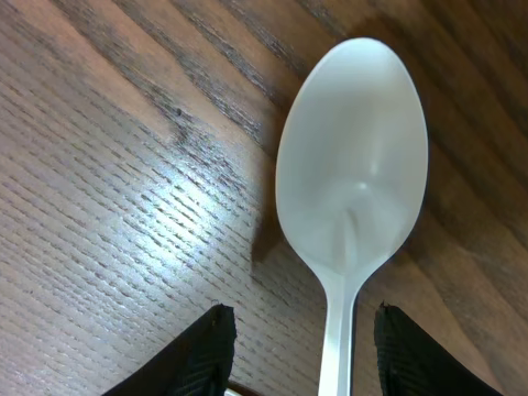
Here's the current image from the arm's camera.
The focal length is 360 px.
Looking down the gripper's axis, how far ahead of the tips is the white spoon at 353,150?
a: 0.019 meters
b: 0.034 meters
a
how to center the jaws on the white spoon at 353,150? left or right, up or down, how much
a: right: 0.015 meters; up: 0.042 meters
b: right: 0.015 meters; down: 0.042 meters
a
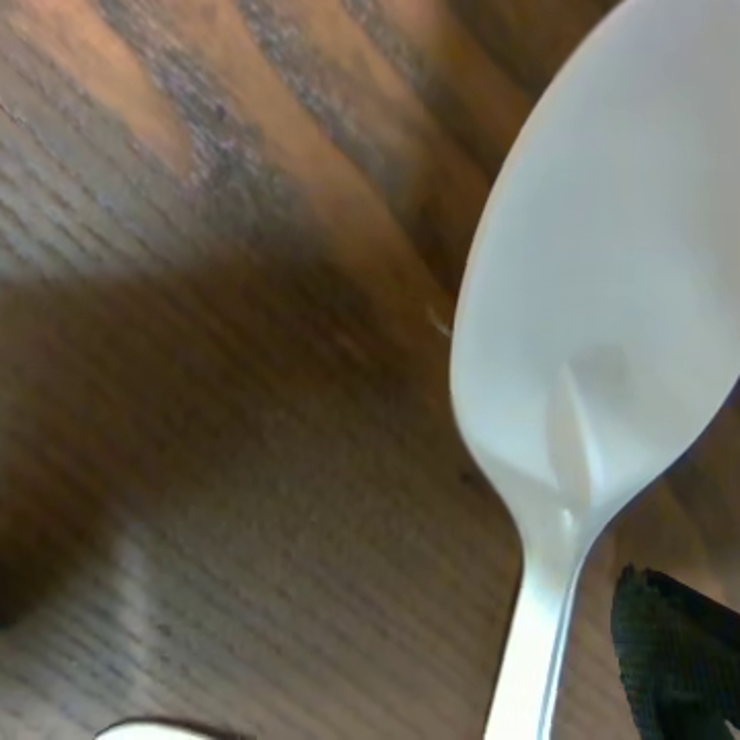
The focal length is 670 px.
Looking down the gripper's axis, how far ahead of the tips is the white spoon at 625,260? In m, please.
0.006 meters
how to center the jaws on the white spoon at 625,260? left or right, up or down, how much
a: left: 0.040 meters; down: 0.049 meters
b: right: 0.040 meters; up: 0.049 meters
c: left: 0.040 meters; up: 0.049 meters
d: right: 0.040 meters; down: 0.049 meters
b
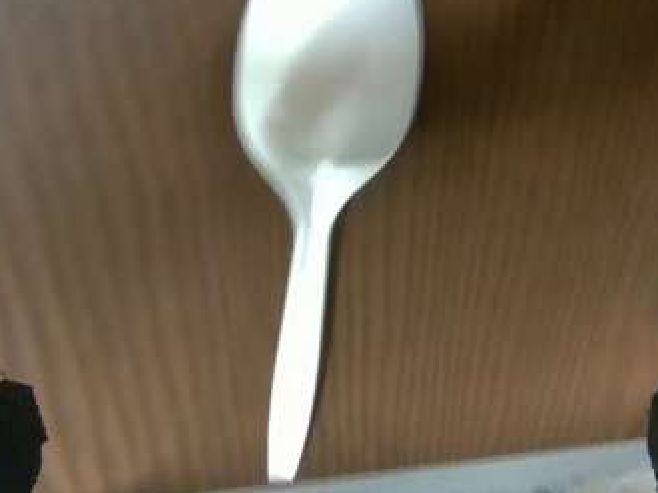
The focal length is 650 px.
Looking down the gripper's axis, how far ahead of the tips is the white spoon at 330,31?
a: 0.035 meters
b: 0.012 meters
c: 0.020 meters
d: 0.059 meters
d
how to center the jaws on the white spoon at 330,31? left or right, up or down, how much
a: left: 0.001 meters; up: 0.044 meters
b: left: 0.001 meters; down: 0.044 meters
a
